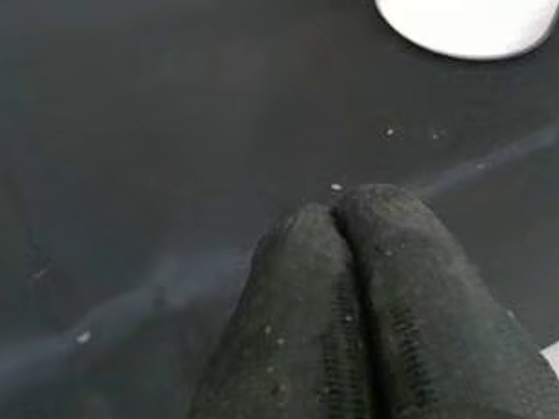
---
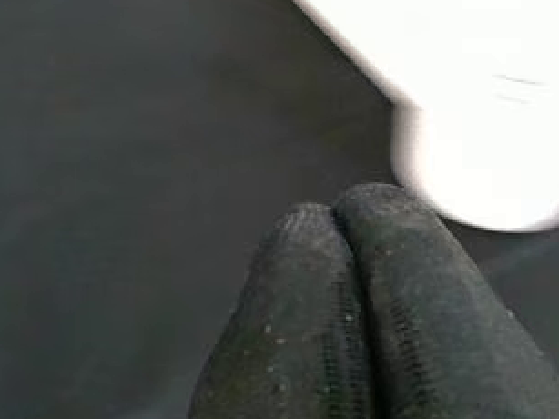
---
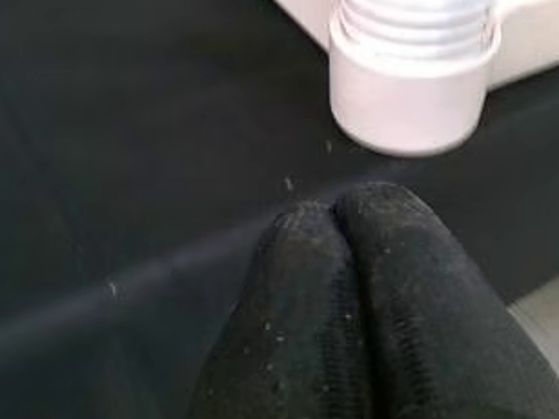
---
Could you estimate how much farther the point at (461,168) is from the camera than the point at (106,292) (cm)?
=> 4
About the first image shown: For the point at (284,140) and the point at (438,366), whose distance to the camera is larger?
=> point at (284,140)
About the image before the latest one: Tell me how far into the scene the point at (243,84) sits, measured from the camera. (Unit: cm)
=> 28
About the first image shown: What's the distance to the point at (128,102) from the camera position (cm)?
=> 22
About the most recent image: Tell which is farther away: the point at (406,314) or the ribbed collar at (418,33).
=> ribbed collar at (418,33)
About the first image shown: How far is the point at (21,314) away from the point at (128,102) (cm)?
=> 7
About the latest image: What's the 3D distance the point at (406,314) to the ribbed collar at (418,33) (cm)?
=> 18
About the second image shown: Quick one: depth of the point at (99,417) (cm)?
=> 20
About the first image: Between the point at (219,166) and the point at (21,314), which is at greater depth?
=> point at (219,166)
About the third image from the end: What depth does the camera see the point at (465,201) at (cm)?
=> 22
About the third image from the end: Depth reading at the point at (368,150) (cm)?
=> 22
